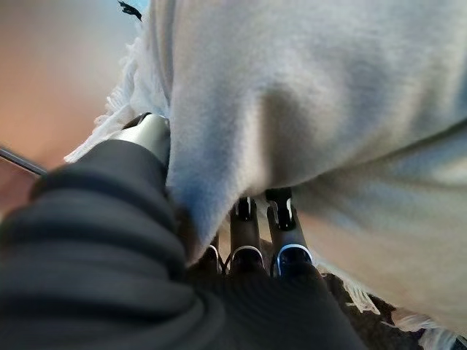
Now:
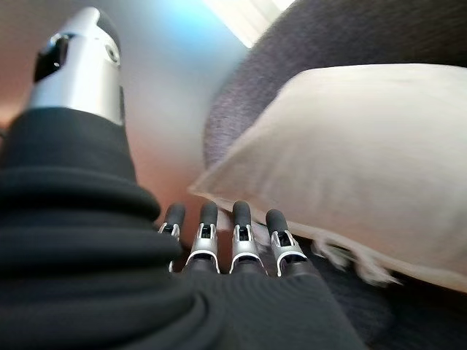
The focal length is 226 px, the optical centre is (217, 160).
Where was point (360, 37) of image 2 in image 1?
out of view
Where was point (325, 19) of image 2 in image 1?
out of view
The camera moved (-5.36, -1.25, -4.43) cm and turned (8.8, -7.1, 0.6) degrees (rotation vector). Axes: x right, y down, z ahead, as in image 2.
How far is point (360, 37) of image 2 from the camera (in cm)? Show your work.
In image 1: out of view, so can't triangulate
Depth ≈ 57.0 cm
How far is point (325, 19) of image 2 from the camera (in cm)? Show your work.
In image 1: out of view, so can't triangulate
Depth ≈ 59.5 cm
